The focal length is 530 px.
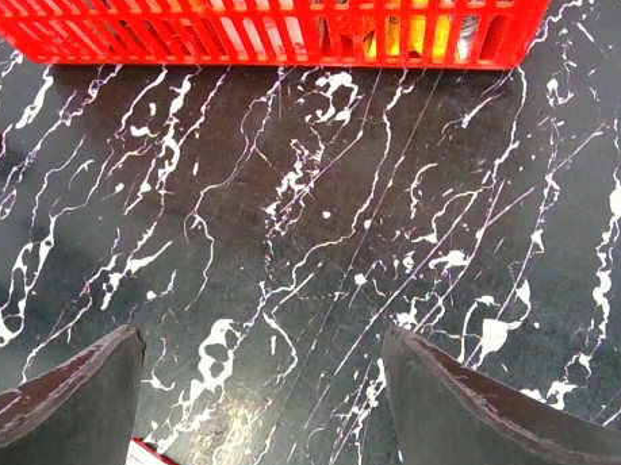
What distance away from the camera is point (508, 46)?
327 mm

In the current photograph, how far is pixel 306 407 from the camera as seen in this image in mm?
295

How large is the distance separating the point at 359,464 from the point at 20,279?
0.266 meters

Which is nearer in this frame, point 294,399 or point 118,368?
point 118,368

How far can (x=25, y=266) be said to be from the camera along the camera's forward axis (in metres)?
0.367

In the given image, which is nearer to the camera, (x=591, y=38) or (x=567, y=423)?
(x=567, y=423)

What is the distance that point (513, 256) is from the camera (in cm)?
31.0

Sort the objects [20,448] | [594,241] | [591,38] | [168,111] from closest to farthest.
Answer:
[20,448]
[594,241]
[591,38]
[168,111]

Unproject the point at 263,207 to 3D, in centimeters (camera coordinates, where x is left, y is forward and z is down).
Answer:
(3.2, 35.2, -1.6)

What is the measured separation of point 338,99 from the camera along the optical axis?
375mm

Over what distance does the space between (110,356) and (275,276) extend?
0.710 ft

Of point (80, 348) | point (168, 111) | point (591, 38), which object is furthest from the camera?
point (168, 111)

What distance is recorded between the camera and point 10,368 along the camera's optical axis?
13.28 inches

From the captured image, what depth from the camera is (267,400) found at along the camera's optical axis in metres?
0.300

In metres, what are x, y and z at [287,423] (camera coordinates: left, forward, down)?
(0.013, 0.293, 0.108)

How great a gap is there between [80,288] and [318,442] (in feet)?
0.632

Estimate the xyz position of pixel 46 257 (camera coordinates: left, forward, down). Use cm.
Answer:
(19.0, 36.7, 1.8)

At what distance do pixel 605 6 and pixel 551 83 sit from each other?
2.64 inches

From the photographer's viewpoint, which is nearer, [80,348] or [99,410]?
[99,410]

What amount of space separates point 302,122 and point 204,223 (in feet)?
0.319

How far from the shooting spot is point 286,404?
297mm

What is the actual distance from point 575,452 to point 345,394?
0.239 m

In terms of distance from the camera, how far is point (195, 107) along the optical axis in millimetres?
396
